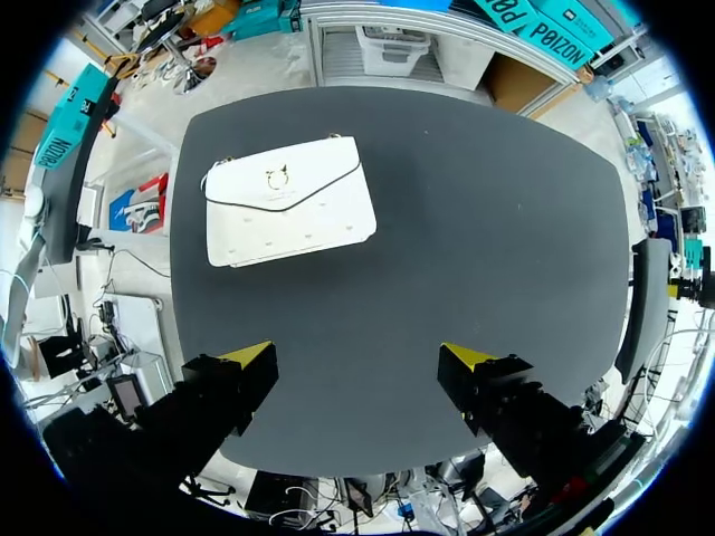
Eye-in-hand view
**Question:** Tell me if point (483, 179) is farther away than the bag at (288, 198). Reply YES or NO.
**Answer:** YES

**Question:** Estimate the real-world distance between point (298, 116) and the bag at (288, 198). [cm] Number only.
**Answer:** 17.0

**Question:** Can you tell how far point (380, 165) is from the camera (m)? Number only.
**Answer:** 0.318

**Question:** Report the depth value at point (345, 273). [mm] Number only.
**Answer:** 319

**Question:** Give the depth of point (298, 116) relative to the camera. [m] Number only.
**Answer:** 0.309

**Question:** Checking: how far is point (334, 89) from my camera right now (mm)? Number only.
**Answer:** 310

